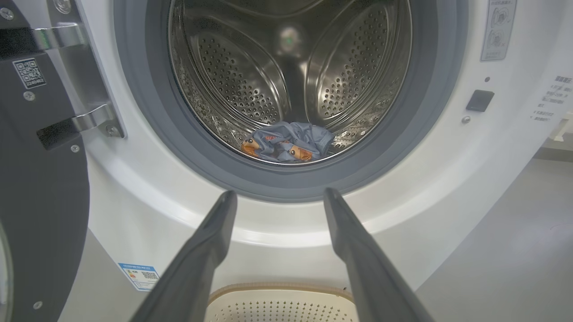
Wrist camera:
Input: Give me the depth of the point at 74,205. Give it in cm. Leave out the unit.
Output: 21.5
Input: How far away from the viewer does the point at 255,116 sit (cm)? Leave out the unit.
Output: 65.1
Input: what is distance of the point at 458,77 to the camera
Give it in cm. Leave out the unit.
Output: 22.0
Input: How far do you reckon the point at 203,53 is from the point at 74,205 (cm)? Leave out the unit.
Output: 46.7
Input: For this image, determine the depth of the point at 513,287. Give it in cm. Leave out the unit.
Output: 50.9
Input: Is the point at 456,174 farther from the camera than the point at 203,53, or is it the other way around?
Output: point at 203,53
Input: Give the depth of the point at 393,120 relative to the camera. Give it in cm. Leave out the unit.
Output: 29.7
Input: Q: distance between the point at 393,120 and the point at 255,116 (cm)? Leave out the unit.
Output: 42.8
